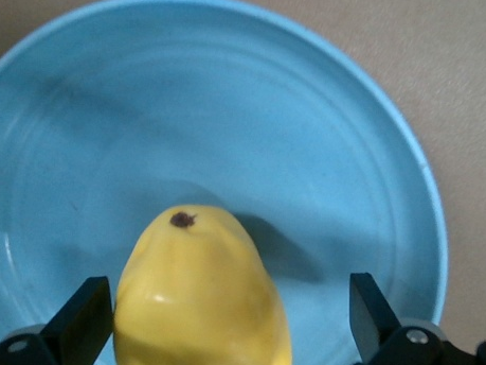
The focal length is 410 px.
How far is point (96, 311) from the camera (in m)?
0.138
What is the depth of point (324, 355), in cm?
16.7
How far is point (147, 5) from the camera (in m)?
0.140
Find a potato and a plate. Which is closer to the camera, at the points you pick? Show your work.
Potato: pixel (202, 316), depth ~ 13.0 cm
Plate: pixel (318, 148), depth ~ 15.5 cm
Depths: 13.0 < 15.5
Answer: potato
